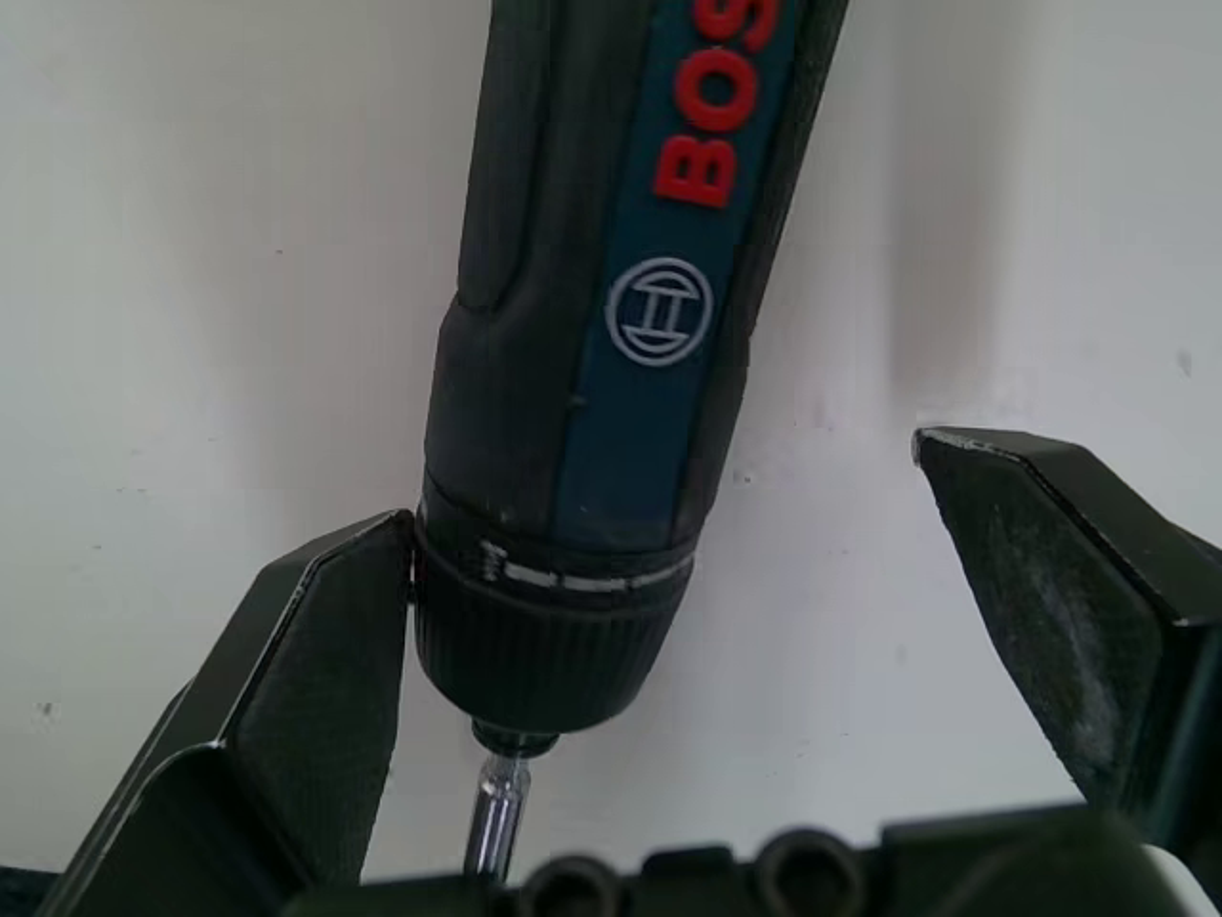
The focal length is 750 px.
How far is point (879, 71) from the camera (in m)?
0.091
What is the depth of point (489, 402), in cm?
8.4
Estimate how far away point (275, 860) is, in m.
0.064
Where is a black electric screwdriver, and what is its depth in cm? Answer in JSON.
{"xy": [642, 132], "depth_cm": 7.0}
